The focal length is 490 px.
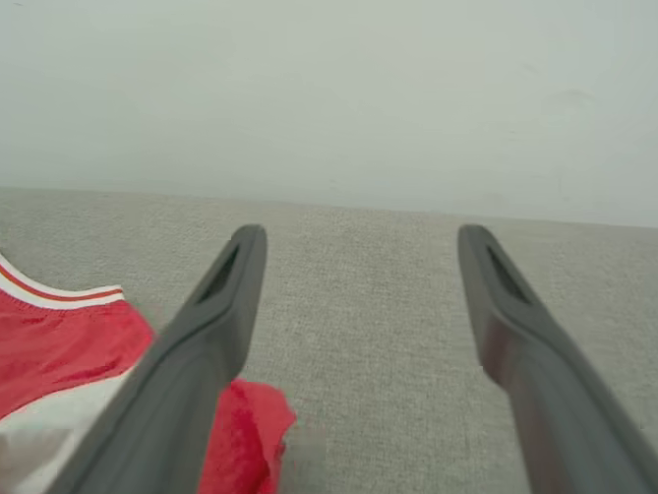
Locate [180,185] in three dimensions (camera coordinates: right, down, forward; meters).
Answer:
(-0.198, -0.083, 0.647)

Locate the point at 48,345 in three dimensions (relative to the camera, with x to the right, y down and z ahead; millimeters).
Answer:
(-151, 53, 267)

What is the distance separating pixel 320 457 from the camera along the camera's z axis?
20.9 cm

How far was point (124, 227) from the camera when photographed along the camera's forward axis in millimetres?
391

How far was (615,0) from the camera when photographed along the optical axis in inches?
17.30

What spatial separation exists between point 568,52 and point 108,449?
546 millimetres

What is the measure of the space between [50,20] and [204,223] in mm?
382

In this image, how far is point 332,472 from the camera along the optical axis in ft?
0.665

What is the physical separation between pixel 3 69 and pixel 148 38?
21.5cm

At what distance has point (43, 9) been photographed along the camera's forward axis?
21.96 inches

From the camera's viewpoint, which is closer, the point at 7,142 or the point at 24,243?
the point at 24,243

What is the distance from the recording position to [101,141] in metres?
0.636

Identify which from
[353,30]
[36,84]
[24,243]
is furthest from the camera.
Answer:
[36,84]

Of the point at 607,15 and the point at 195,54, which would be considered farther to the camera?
the point at 195,54

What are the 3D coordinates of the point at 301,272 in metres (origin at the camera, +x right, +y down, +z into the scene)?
(-0.018, 0.016, 0.324)

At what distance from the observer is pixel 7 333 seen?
278 millimetres

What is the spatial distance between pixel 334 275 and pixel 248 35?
1.130 ft

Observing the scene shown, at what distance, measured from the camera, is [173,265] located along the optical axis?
1.097ft

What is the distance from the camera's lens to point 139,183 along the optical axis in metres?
0.659

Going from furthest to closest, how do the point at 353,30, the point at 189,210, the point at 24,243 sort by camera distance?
1. the point at 353,30
2. the point at 189,210
3. the point at 24,243

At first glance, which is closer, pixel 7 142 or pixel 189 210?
pixel 189 210

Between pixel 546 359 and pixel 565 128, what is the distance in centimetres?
52.1

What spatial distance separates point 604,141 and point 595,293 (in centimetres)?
29.3
